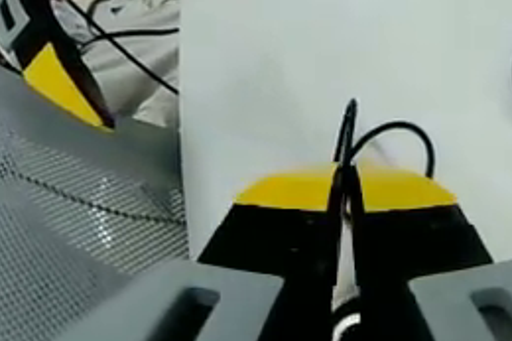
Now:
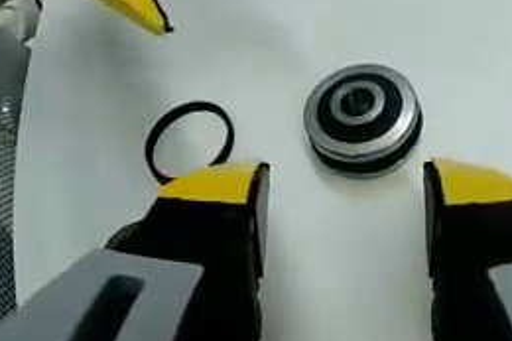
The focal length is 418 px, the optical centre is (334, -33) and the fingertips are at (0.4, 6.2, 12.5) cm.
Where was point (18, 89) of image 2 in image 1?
[178, 177]
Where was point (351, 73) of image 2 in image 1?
out of view
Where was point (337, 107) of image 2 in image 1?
out of view
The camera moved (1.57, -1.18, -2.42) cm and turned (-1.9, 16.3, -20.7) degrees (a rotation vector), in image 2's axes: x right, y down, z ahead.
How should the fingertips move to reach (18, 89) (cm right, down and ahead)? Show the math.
Same point in image 1: (178, 177)
Lens distortion: too large to triangulate
Estimated depth ≈ 23.1 cm
Right of the camera ≈ -23.1 cm
Down from the camera ≈ 8.9 cm
Offset = (right, down, depth) - fingertips = (-23.1, 8.9, 23.1) - (0.4, 6.2, 12.5) = (-23.5, 2.7, 10.6) cm
Between the fingers? no
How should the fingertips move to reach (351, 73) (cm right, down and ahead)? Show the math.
Same point in image 1: out of view, so can't triangulate
Estimated depth ≈ 15.5 cm
Right of the camera = (x - centre x) × depth / focal length = (351 - 334) × 15.5 / 418 = 0.6 cm
Down from the camera = (y - centre y) × depth / focal length = (73 - (-33)) × 15.5 / 418 = 3.9 cm
Offset = (right, down, depth) - fingertips = (0.6, 3.9, 15.5) - (0.4, 6.2, 12.5) = (0.2, -2.3, 3.0) cm
Between the fingers? no
